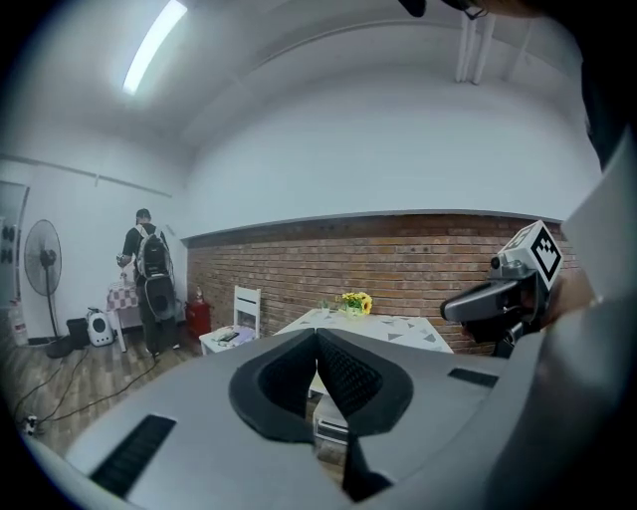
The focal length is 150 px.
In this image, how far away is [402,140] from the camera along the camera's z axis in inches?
31.42

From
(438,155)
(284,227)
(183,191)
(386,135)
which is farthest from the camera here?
(183,191)

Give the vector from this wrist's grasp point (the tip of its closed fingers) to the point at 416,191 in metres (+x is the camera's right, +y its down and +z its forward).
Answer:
(0.602, -0.438, 0.663)

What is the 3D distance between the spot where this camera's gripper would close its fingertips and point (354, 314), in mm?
821

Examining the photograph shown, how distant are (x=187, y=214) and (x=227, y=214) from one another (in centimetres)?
113.6

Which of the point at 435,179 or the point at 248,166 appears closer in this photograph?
the point at 435,179

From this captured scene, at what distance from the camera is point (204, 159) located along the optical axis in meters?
1.79

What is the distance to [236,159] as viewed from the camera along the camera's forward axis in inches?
56.72

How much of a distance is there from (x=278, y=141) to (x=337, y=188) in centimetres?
84.7

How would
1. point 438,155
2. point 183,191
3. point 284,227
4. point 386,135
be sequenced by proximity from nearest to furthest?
point 438,155 → point 386,135 → point 284,227 → point 183,191

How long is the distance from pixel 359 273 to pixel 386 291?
220 millimetres

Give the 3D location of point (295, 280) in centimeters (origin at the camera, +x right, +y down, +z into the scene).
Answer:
(-17.2, 20.9, 121.0)

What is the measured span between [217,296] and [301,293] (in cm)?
118.5

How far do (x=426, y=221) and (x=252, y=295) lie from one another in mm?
1509

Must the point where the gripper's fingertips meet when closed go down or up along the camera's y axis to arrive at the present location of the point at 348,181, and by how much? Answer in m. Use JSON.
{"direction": "up", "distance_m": 0.547}

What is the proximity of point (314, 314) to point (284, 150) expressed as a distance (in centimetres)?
138.6

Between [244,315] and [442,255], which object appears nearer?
[442,255]

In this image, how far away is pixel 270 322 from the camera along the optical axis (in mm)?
1284

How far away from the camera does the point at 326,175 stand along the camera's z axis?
1.00 metres

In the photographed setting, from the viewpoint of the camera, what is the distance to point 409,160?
0.79 metres

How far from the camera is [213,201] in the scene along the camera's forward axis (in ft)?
5.07

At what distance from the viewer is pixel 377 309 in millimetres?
953

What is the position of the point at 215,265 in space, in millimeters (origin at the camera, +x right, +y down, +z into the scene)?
(-1247, 130, 1658)

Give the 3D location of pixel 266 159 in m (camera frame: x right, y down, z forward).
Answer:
(-0.474, -0.907, 1.251)

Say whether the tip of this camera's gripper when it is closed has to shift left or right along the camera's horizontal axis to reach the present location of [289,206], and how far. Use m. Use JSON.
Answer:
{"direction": "left", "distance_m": 0.215}

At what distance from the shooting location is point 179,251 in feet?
6.41

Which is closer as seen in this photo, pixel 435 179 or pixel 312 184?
pixel 435 179
